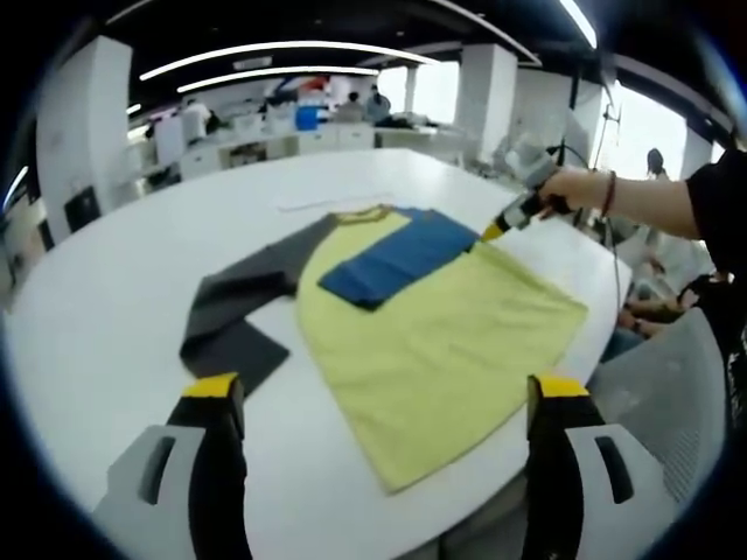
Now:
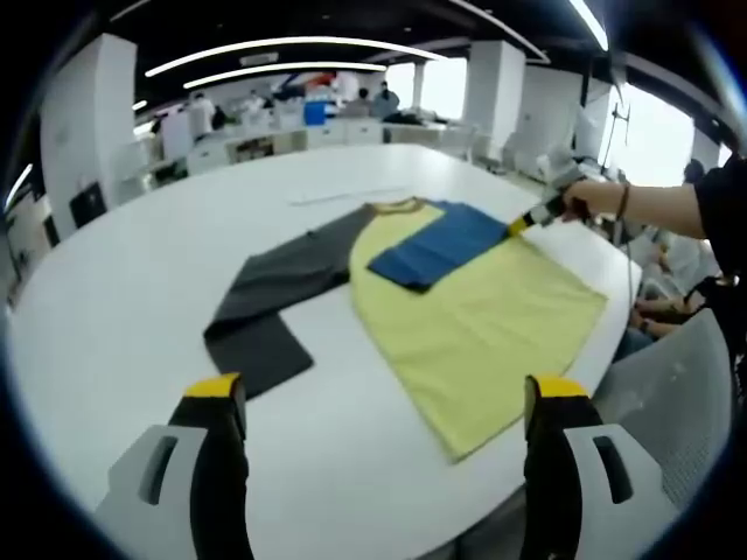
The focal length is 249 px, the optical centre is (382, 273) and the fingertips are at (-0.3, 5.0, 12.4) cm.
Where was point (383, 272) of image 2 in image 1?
[333, 288]
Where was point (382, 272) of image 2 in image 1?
[331, 288]
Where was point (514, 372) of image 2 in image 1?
[471, 398]
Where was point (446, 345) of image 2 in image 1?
[394, 369]
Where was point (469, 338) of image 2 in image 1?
[422, 361]
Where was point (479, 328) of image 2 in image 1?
[434, 348]
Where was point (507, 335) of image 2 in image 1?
[466, 356]
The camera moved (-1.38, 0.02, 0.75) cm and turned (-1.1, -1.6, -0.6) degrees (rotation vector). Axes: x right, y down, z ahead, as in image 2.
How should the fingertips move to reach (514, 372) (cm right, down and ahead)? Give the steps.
In image 1: (471, 398)
Lens distortion: too large to triangulate
Depth by eye ≈ 21.1 cm
Right of the camera ≈ 13.3 cm
Down from the camera ≈ 10.0 cm
Offset = (right, down, depth) - fingertips = (13.3, 10.0, 21.1) - (-0.3, 5.0, 12.4) = (13.6, 5.0, 8.7) cm
Is that point where the fingertips would close? no
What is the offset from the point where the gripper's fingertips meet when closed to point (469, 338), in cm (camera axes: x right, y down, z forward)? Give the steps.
In image 1: (422, 361)
Lens distortion: too large to triangulate
Depth by eye ≈ 24.6 cm
Right of the camera ≈ 9.3 cm
Down from the camera ≈ 6.9 cm
Offset = (right, down, depth) - fingertips = (9.3, 6.9, 24.6) - (-0.3, 5.0, 12.4) = (9.6, 1.9, 12.2) cm
Is that point where the fingertips would close? no
